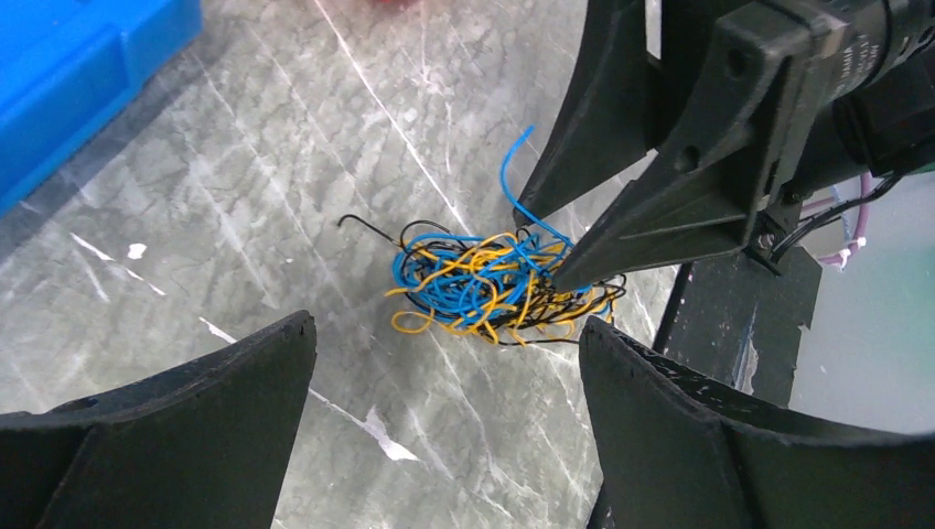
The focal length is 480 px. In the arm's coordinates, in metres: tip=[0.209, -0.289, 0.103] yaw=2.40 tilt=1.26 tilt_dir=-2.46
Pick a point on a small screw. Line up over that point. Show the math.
Small screw: at (763, 237)
Going straight down, the gripper lands at: (375, 362)
Gap right in the image ≈ 0.289 m
Gap up in the image ≈ 0.112 m
Image right, in the arm's axes = (cos(yaw), sin(yaw)) = (cos(2.40), sin(2.40)) = (-0.737, 0.675)
Image up, in the arm's axes = (-sin(yaw), cos(yaw)) = (-0.675, -0.737)
Move = gap right × image right + gap up × image up = 0.289 × (-0.737, 0.675) + 0.112 × (-0.675, -0.737) = (-0.289, 0.113) m
Goal = tip + move = (0.209, -0.289) + (-0.289, 0.113) = (-0.080, -0.176) m
Distance to move = √((-0.289)² + 0.113²) = 0.310 m
Already lined up (within 0.02 m)? 0.310 ≥ 0.02, so no
